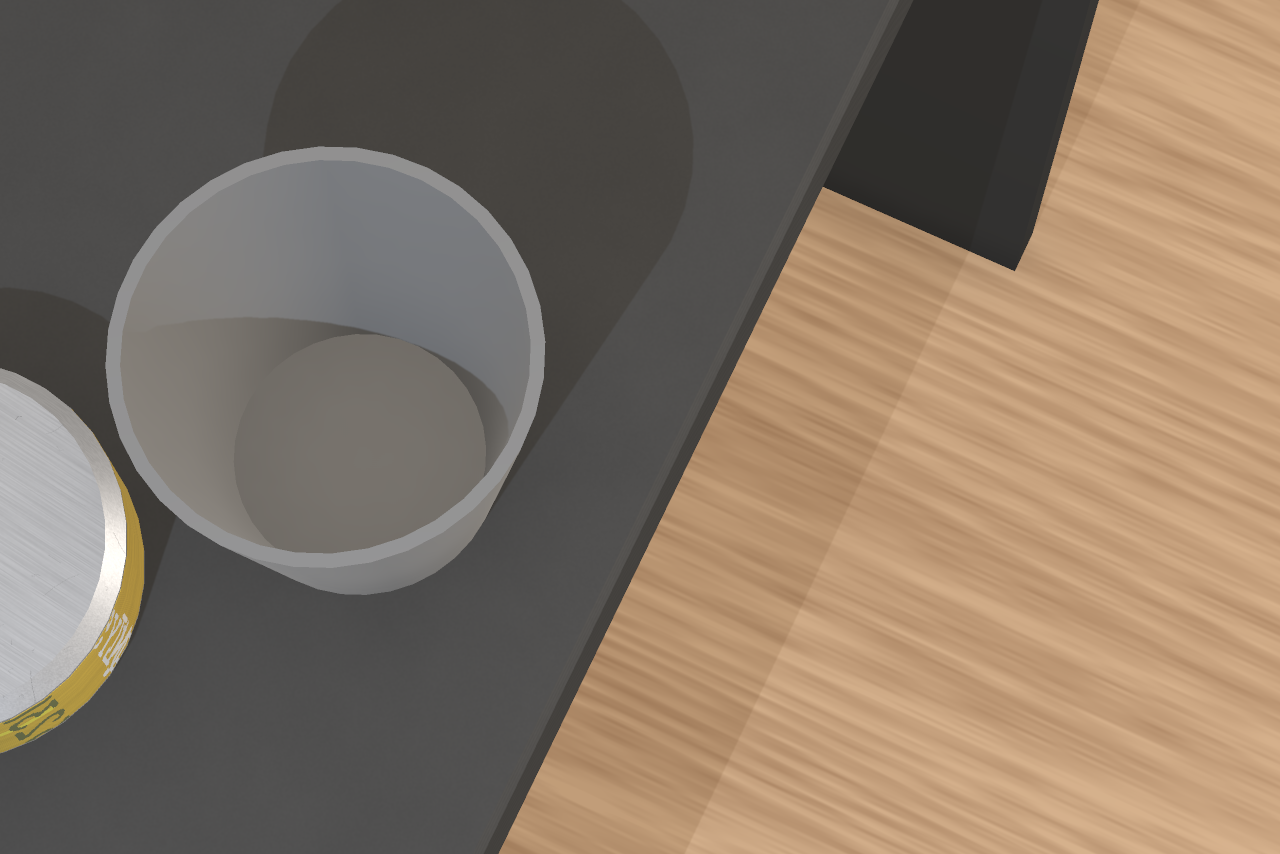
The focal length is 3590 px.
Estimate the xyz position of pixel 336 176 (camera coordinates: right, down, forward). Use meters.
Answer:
(-0.064, -0.053, 0.754)

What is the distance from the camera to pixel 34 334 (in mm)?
826

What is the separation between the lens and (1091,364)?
1.640m

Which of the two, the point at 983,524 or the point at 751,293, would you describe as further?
the point at 983,524

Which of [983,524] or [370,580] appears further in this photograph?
[983,524]

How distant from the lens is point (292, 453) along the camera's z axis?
81.4cm

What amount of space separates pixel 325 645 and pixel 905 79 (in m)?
0.739

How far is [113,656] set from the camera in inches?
31.29

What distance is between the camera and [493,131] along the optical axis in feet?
2.750

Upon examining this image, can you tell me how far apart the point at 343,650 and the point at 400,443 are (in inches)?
1.92

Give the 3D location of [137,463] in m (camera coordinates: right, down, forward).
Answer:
(-0.102, 0.007, 0.731)

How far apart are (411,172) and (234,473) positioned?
0.101m

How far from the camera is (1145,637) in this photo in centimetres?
160.6

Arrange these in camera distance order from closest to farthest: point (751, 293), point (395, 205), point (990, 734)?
point (395, 205) < point (751, 293) < point (990, 734)

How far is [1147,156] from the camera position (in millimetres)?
1667

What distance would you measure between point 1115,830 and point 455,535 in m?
0.878

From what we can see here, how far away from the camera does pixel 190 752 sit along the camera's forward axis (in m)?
0.800
